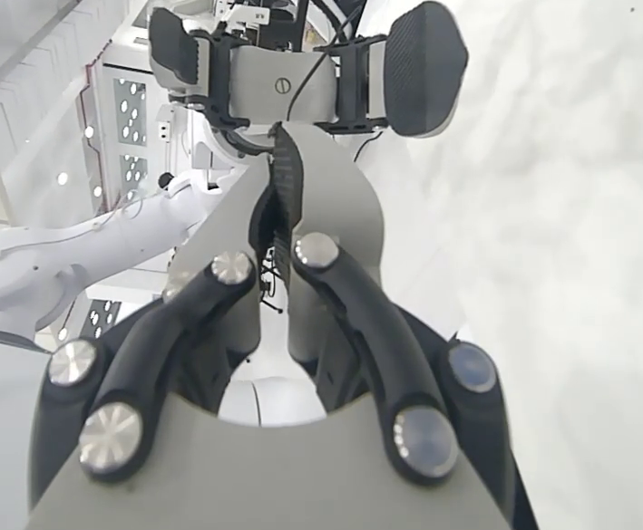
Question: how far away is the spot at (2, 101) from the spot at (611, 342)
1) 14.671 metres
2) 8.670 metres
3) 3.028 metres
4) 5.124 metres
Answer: 4

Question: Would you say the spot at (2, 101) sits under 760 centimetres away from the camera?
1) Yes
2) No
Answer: 1

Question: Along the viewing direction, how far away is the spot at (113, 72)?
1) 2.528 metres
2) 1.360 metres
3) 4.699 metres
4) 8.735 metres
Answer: 3

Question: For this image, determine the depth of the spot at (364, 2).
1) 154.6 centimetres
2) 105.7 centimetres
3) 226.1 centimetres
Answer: 1

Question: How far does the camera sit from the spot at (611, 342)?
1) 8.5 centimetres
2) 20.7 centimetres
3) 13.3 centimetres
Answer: 2

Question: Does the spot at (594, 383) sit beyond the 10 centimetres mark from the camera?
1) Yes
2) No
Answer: 1

